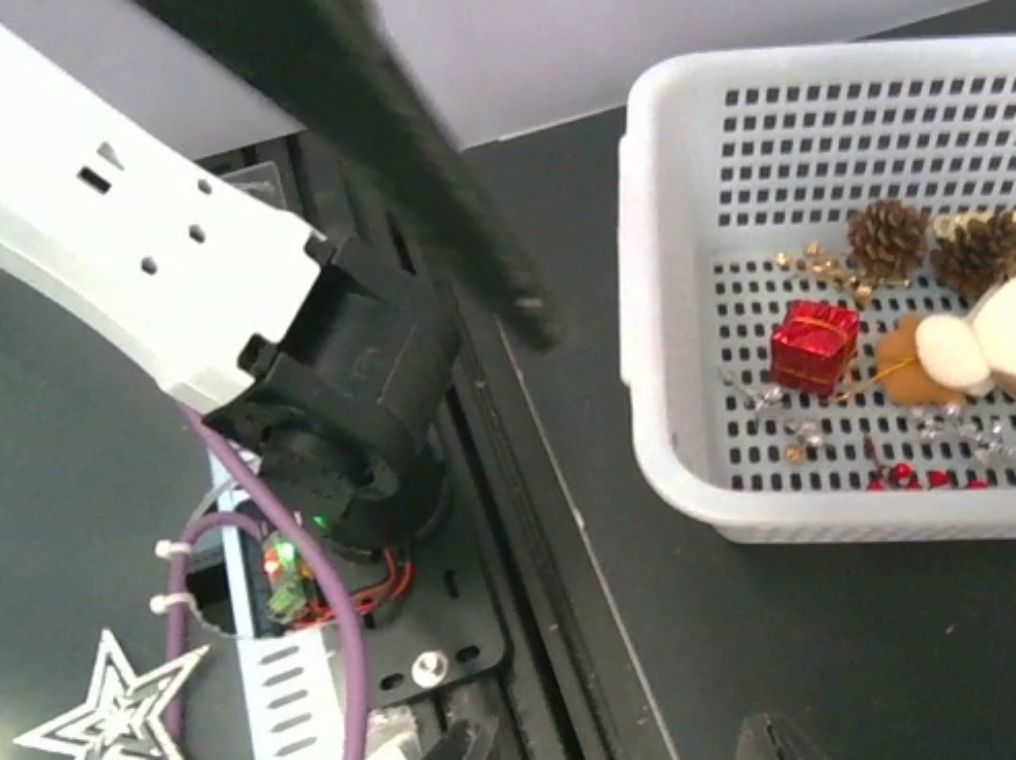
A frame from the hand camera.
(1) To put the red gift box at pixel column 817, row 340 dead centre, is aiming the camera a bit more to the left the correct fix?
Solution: No.
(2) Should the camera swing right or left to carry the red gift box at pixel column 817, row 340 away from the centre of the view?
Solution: Left.
